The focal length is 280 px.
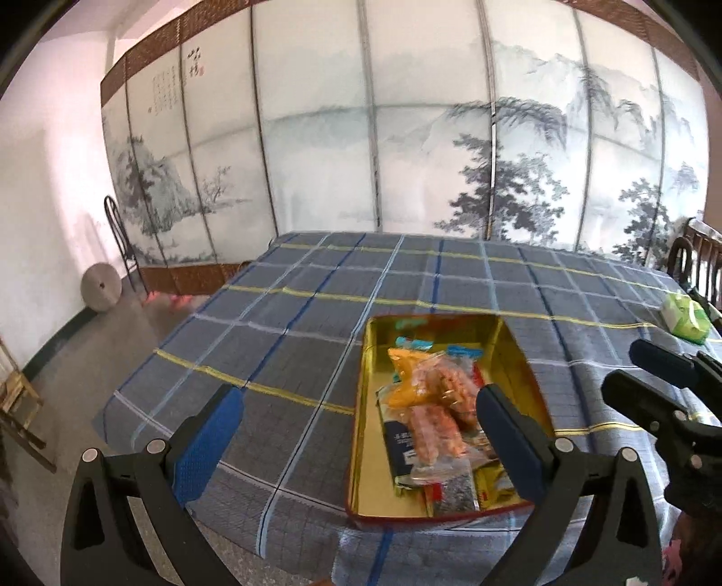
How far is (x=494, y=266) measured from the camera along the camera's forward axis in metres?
0.542

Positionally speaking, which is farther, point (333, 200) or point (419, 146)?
point (333, 200)

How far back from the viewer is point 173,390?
30.8 cm

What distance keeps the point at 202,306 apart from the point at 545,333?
2.009ft

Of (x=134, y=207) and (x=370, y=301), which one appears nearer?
(x=370, y=301)

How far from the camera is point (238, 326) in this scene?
16.83 inches

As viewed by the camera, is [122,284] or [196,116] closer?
[196,116]

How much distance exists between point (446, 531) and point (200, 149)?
165.5 cm

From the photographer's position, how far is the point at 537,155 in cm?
83.8

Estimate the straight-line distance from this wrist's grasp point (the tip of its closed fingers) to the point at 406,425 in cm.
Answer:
14.1

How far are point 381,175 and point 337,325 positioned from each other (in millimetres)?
902

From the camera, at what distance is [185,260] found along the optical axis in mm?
1568

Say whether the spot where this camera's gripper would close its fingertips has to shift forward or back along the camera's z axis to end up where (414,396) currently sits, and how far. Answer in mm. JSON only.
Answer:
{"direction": "forward", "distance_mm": 117}

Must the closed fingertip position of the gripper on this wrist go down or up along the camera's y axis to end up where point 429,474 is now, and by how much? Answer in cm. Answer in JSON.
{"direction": "down", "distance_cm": 7.9}

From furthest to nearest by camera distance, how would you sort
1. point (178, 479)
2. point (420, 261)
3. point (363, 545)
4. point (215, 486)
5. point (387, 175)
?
point (387, 175) → point (420, 261) → point (215, 486) → point (363, 545) → point (178, 479)

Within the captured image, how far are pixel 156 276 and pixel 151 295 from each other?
341mm

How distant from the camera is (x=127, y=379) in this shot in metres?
0.315

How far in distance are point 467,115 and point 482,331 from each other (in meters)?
0.949

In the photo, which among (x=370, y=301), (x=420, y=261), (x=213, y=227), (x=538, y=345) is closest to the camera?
(x=538, y=345)

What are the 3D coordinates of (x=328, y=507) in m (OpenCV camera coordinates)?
(-0.027, 0.172, 0.192)

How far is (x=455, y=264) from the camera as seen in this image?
56.2 cm

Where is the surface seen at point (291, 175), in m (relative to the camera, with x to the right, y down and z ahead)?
(-0.310, -0.595, 1.138)

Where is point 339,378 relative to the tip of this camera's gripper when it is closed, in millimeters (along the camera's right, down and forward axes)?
(-24, 51, 193)

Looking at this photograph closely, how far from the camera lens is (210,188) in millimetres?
1240

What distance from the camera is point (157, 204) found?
134.5cm

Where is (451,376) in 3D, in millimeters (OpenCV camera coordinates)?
(88, 67, 249)

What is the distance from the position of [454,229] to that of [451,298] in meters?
0.785
